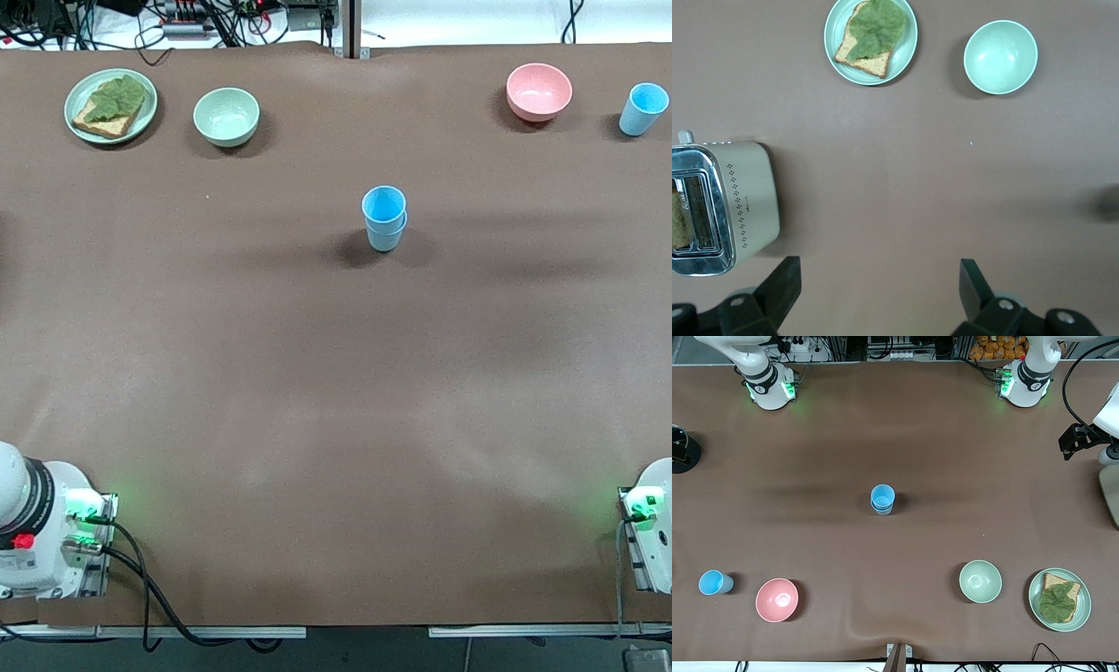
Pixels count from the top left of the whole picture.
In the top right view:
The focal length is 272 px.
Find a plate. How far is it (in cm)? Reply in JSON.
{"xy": [903, 60], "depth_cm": 56.7}
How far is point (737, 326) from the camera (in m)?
0.087
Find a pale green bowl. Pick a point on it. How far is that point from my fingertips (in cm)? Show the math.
Where the fingertips would meet: pixel (880, 273), depth: about 16.4 cm
Pale green bowl: pixel (1000, 56), depth: about 54.5 cm
Forward = object depth - fingertip depth = 54.5 - 16.4 = 38.1 cm
Right of the fingertips: about 21.7 cm
Down from the fingertips: about -29.3 cm
Straight-line distance = sqrt(forward^2 + right^2 + down^2) = sqrt(38.1^2 + 21.7^2 + (-29.3)^2) = 52.7 cm
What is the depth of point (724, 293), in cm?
72.4
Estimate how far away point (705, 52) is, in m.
0.632
